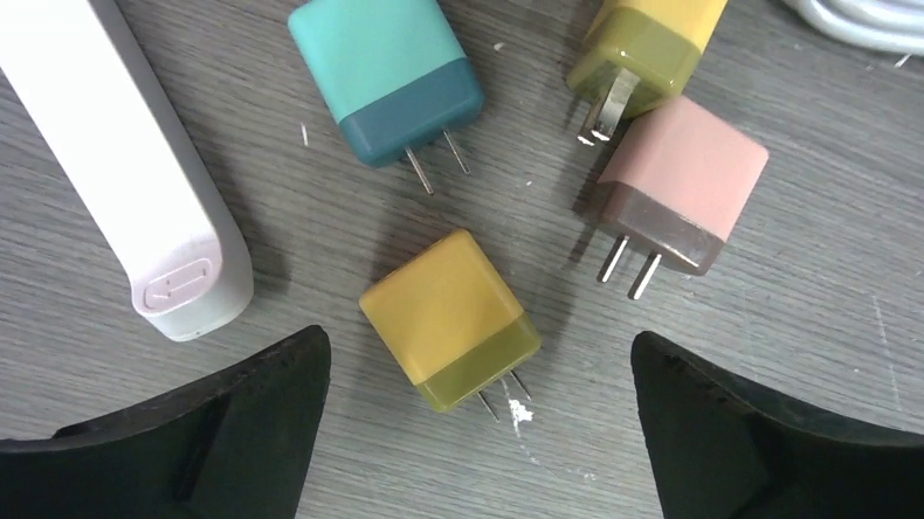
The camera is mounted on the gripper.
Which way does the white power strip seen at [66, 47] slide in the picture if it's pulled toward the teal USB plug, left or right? Right
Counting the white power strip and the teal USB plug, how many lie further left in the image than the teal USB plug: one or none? One
